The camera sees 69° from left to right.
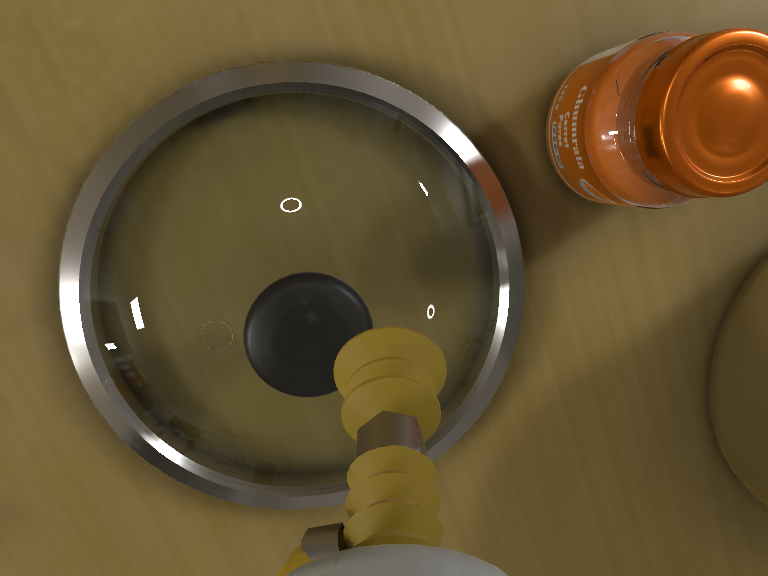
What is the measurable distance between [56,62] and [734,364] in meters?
0.30

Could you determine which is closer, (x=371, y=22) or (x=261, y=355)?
(x=261, y=355)

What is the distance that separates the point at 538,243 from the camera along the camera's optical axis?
240mm

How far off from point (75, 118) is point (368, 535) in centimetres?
18.8

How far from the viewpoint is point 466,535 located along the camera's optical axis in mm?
265

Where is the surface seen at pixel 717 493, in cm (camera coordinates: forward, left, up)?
(28.3, -16.9, -10.4)

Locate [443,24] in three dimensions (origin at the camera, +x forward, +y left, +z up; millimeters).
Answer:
(215, -23, 101)

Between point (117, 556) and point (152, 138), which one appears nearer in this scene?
point (152, 138)

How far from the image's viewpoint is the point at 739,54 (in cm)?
16.4

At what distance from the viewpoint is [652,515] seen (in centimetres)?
28.0

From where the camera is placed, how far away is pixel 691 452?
275mm

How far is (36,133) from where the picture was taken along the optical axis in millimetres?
201

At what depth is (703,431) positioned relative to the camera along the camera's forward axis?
0.899 feet

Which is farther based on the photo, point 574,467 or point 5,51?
point 574,467

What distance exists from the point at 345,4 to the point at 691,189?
0.450ft

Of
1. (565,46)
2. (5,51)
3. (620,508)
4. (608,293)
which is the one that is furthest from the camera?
(620,508)

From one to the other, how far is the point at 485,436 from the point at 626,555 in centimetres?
10.5

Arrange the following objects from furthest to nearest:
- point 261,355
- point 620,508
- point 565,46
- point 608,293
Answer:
point 620,508 > point 608,293 > point 565,46 > point 261,355

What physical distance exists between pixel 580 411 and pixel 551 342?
3.8 centimetres

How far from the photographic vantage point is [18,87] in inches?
7.76

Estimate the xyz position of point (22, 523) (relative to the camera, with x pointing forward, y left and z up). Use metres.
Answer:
(0.231, 0.149, -0.097)

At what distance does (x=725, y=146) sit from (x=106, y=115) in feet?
0.68

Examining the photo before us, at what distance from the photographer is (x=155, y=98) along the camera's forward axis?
0.20 metres
